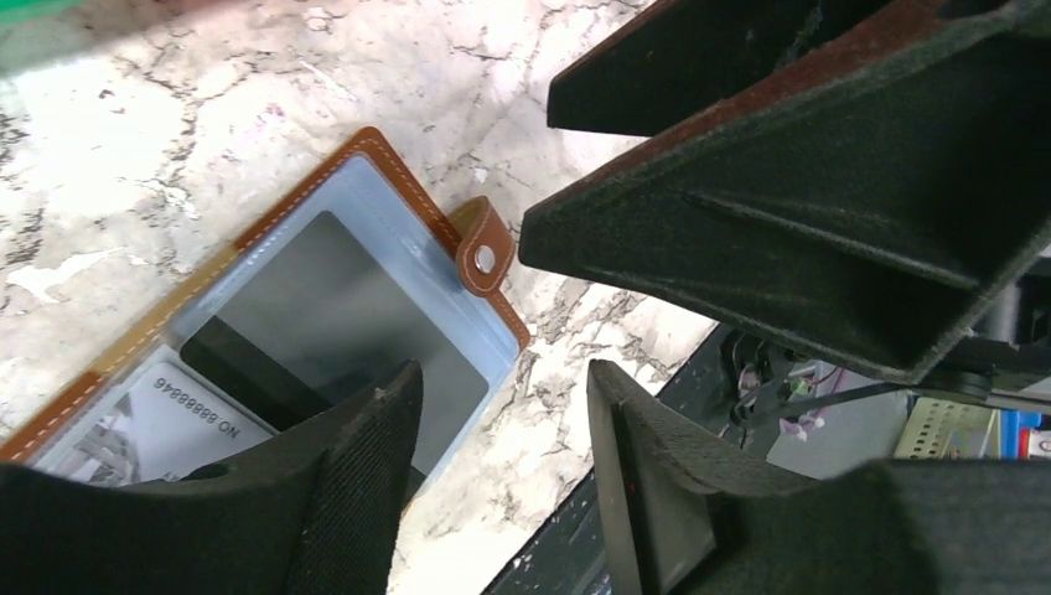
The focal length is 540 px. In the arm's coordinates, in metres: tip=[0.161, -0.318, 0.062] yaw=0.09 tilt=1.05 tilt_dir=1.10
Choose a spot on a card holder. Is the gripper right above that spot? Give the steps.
Card holder: at (352, 285)
Spot straight below the gripper: (426, 355)
Error right in the image ≈ -0.024 m
Error up in the image ≈ 0.023 m
Image right, in the arm's axes = (cos(yaw), sin(yaw)) = (cos(0.09), sin(0.09)) = (0.996, 0.090)
Image up, in the arm's axes = (-sin(yaw), cos(yaw)) = (-0.090, 0.996)
Move = error right · image right + error up · image up = -0.024 · (0.996, 0.090) + 0.023 · (-0.090, 0.996) = (-0.026, 0.021) m
Target = tip + move = (0.161, -0.318) + (-0.026, 0.021) = (0.135, -0.297) m
Length of the move = √((-0.026)² + 0.021²) = 0.033 m
Lined up (within 0.02 m)? 0.033 ≥ 0.02, so no
